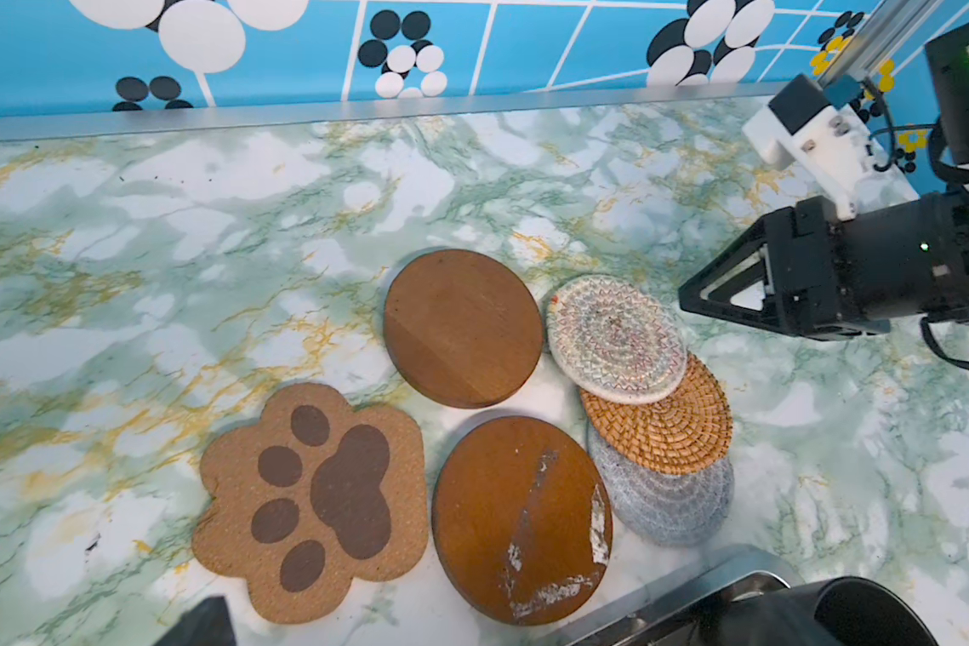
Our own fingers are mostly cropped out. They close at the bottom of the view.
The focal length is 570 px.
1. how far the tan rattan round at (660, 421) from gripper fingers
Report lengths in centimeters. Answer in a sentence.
Distance is 31.4 cm.
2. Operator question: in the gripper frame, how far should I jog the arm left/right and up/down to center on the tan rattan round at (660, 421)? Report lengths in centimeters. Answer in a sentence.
The gripper should go 11.8 cm right and 15.5 cm down.
